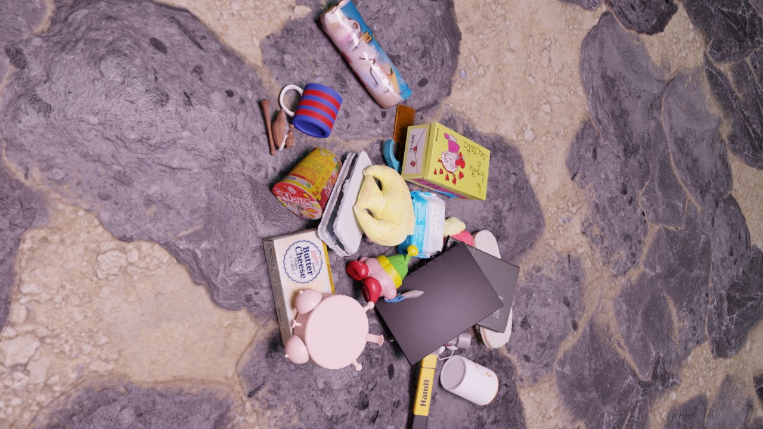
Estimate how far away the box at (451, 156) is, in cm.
117.8
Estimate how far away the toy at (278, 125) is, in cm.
100.7
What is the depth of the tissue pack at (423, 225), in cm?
116.9
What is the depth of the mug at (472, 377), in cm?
122.0
